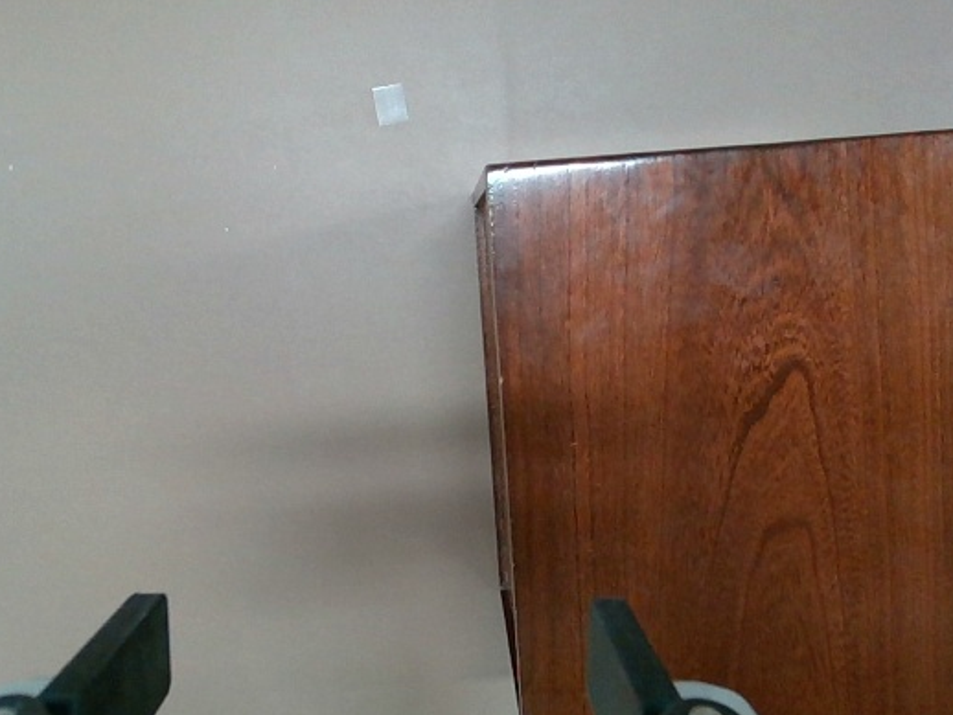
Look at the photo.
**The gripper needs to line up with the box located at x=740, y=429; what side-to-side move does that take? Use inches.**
right 7.0

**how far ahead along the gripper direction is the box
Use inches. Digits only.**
8.5

